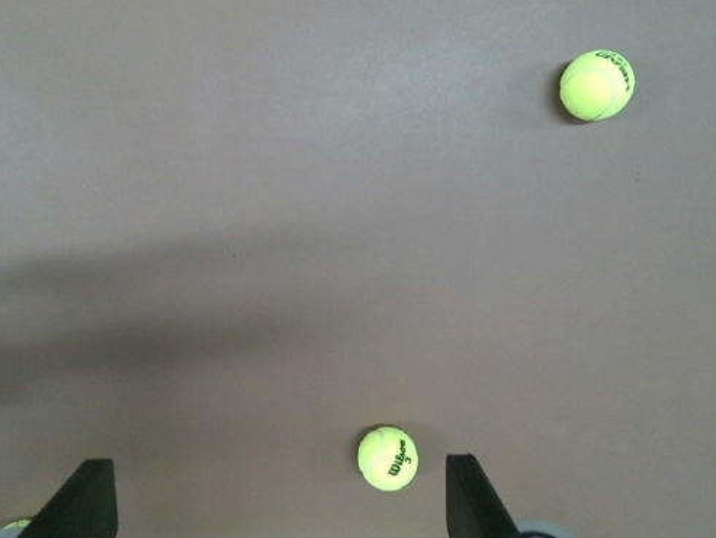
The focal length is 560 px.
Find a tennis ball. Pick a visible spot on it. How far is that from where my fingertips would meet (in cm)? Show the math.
Where the fingertips would meet: at (281, 464), depth ~ 16.4 cm
Tennis ball: at (597, 82), depth ~ 52.6 cm
Forward = object depth - fingertip depth = 52.6 - 16.4 = 36.2 cm
Right of the fingertips ~ 27.4 cm
Down from the fingertips ~ -22.7 cm
Straight-line distance = sqrt(forward**2 + right**2 + down**2) = sqrt(36.2**2 + 27.4**2 + (-22.7)**2) = 50.8 cm
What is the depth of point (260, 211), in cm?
61.9
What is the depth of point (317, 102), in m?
0.593
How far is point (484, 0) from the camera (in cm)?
56.7
